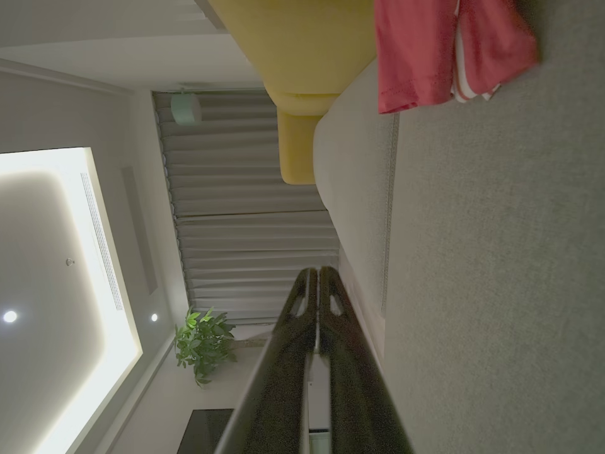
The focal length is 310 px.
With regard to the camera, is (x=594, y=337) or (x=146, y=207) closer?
(x=594, y=337)

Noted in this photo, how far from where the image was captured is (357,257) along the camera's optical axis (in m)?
0.75

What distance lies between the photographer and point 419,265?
28.7 cm

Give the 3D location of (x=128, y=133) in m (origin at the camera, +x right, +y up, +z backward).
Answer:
(-1.730, 0.929, -3.234)

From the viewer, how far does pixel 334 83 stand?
1151 millimetres

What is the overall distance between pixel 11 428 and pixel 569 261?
262.2 cm

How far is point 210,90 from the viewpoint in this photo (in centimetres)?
332.7

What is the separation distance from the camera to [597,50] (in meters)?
0.12

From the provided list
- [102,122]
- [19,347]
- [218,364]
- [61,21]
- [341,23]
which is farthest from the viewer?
[218,364]

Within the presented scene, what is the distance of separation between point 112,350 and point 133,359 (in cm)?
22.7

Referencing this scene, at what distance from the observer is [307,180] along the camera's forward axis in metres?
2.81

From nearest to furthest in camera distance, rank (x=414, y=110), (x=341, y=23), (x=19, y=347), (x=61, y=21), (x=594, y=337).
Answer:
(x=594, y=337)
(x=414, y=110)
(x=341, y=23)
(x=61, y=21)
(x=19, y=347)

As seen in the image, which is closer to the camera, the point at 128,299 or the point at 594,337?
the point at 594,337

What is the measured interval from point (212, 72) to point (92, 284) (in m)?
1.91

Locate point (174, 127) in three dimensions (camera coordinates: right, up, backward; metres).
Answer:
(-1.349, 1.052, -3.437)

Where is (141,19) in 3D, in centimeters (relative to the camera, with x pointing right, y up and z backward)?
(-76.1, 97.9, -155.1)

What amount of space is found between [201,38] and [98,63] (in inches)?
35.89

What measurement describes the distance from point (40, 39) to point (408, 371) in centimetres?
215.0

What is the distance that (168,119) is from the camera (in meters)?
3.42

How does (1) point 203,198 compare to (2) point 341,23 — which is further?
(1) point 203,198

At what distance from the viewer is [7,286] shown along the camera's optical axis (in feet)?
5.96

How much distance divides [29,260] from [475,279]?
8.400 ft

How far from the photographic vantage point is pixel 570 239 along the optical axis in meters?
0.13
